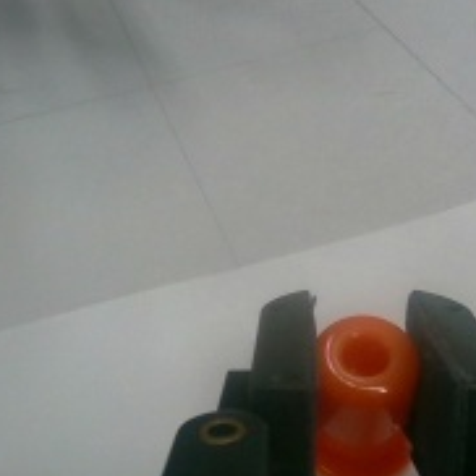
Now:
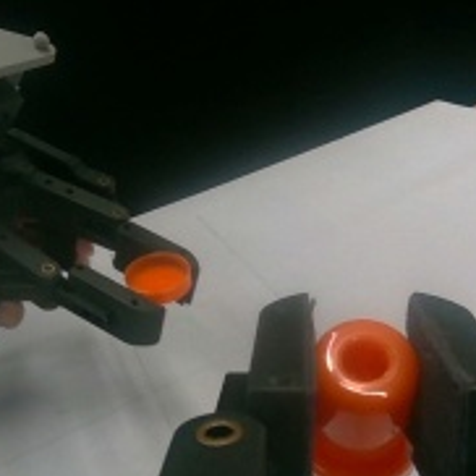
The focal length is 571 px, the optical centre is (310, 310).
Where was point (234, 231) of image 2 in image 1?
out of view
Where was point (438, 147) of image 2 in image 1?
out of view
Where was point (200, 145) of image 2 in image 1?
out of view
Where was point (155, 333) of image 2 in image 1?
out of view
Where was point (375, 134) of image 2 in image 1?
out of view
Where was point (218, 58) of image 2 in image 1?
out of view
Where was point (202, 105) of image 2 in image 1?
out of view
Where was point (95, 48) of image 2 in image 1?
out of view
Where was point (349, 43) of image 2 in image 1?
out of view
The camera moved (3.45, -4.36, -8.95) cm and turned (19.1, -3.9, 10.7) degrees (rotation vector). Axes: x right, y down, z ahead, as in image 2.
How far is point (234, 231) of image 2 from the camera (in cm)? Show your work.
In image 1: out of view, so can't triangulate
Depth ≈ 44.6 cm
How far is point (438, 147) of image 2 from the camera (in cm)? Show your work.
In image 1: out of view, so can't triangulate
Depth ≈ 49.7 cm
